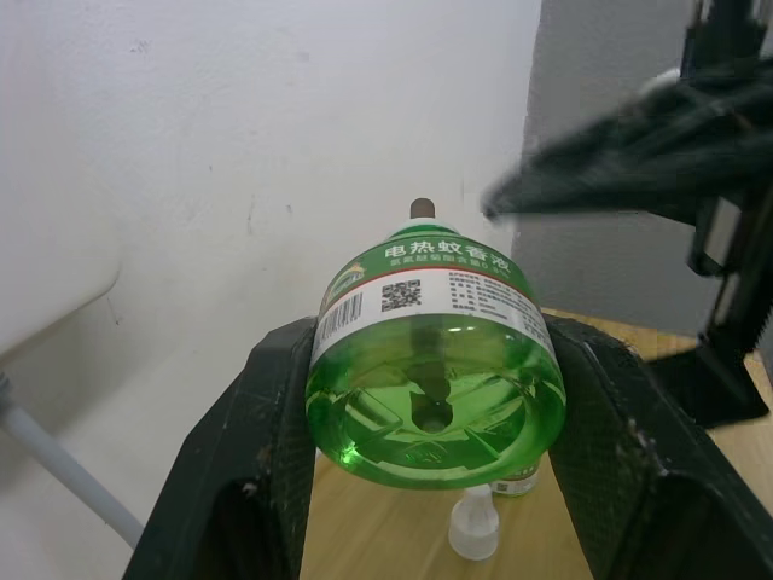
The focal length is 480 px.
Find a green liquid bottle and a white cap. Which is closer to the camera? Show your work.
Green liquid bottle: at (436, 386), depth ≈ 7.4 cm
White cap: at (474, 532), depth ≈ 25.7 cm
Depths: 7.4 < 25.7
Closer to the camera: green liquid bottle
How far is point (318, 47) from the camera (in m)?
0.252
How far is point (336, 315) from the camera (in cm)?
7.8
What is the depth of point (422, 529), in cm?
27.4
